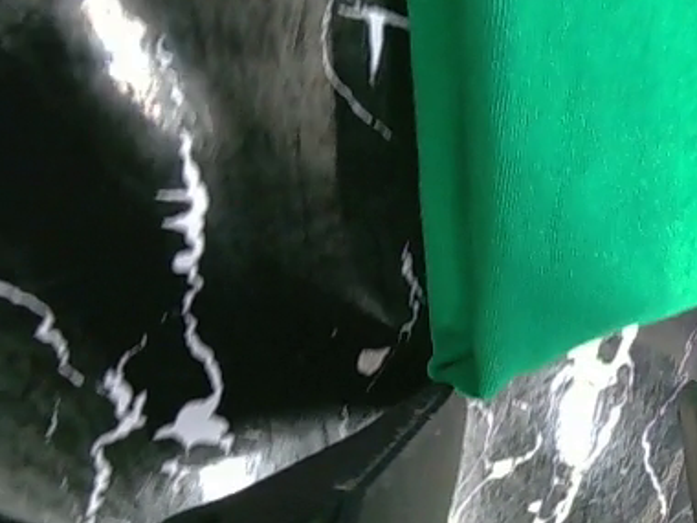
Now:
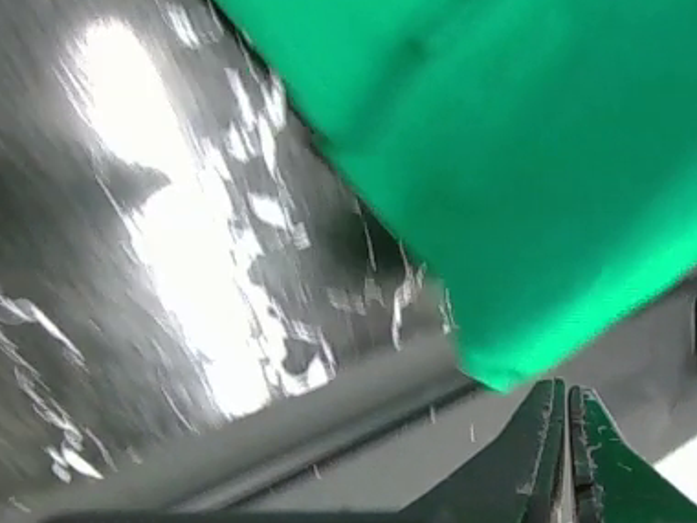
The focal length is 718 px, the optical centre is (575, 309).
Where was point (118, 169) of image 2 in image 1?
out of view
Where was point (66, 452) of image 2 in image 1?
out of view
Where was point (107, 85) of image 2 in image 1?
out of view
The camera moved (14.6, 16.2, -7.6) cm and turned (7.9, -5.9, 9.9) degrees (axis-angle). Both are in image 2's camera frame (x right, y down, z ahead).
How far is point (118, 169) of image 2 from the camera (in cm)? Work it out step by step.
Match in image 1: out of view, so can't triangulate
Depth by eye ≈ 24.6 cm
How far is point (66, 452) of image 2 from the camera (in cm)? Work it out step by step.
Match in image 1: out of view, so can't triangulate
Depth by eye ≈ 25.9 cm
